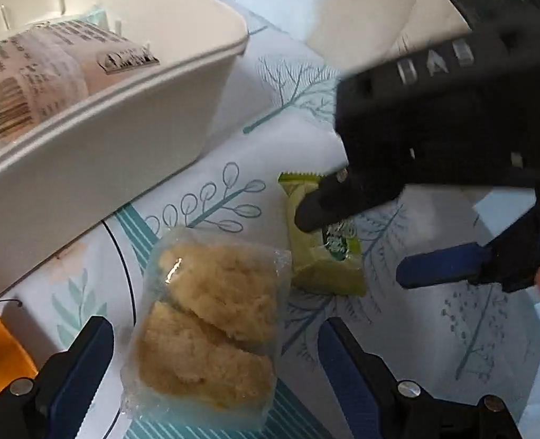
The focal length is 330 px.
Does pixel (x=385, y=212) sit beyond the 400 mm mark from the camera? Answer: No.
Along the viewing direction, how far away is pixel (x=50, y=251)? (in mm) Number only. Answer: 133
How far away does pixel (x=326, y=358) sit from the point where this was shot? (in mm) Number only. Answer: 109
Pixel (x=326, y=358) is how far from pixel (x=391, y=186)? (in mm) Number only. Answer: 64
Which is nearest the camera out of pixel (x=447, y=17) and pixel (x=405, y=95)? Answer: pixel (x=405, y=95)
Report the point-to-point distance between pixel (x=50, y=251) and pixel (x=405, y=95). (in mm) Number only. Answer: 160
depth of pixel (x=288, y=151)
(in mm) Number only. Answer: 215
